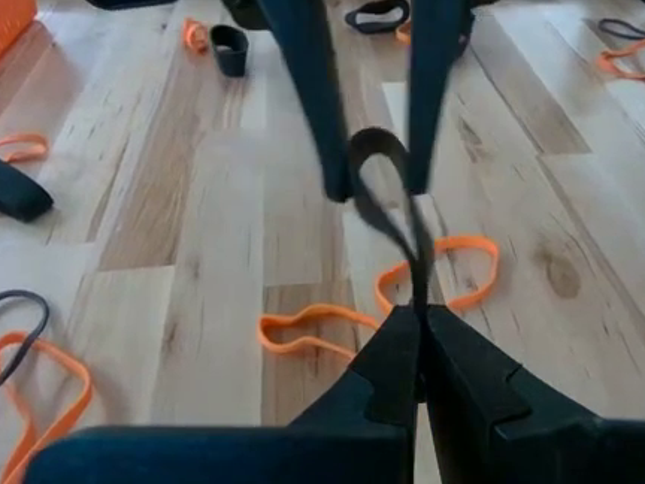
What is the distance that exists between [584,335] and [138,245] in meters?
0.229

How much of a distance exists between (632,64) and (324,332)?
1.228ft

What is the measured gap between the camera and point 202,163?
313mm

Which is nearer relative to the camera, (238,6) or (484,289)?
(238,6)

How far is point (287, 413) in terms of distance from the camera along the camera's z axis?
0.650 ft

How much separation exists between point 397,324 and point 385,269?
6.15 inches

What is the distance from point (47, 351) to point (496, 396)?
215 mm

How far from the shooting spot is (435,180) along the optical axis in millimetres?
295

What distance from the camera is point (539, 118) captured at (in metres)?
0.339

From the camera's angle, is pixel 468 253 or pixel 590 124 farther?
pixel 590 124

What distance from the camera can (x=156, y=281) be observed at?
24.9cm

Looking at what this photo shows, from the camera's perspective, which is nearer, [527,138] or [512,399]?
[512,399]

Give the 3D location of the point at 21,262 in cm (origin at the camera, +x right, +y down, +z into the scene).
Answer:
(-15.0, 1.0, 26.1)

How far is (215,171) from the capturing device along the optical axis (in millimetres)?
307

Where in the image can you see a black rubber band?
[390, 211]

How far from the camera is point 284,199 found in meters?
0.287

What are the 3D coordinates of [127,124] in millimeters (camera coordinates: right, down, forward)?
(-131, -80, 345)

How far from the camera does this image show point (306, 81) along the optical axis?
0.113 metres
